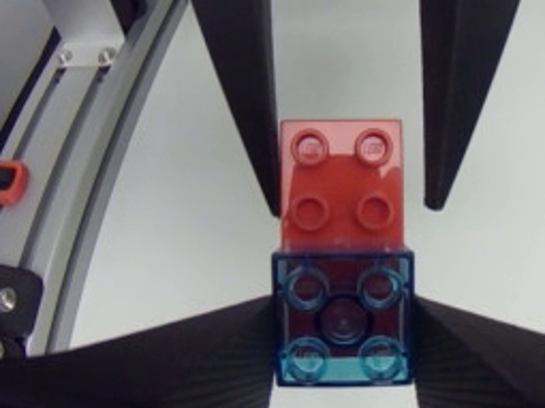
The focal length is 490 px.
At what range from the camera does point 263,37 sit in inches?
4.35

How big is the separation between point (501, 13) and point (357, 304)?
0.079m

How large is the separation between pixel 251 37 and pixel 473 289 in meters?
0.206

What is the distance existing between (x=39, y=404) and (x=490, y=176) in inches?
11.64

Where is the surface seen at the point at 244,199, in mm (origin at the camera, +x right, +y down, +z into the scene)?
(-17, -3, 303)

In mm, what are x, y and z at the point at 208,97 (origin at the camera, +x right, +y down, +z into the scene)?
(-48, -77, 350)

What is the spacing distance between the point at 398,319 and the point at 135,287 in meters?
0.211

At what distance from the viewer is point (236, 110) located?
4.63 inches

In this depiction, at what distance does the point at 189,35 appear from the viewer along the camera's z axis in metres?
0.390

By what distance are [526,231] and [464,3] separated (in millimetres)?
205

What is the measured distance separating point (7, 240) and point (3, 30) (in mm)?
1311

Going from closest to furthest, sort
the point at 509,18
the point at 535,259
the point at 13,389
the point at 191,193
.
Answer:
the point at 13,389, the point at 509,18, the point at 535,259, the point at 191,193

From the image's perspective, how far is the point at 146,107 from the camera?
0.354 meters

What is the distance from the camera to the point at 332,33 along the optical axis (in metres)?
0.368

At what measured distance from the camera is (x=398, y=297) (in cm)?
10.8

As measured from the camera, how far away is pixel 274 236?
0.288 meters

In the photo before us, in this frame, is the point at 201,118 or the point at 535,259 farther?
the point at 201,118

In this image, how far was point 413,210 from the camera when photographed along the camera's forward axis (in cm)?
28.4

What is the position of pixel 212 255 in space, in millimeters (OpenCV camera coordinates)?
(-36, 30, 288)

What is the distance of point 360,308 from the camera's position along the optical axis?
0.109 meters

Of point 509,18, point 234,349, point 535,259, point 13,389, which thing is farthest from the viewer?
point 535,259

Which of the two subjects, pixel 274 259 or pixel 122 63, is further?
pixel 122 63

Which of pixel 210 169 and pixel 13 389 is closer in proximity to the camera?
pixel 13 389
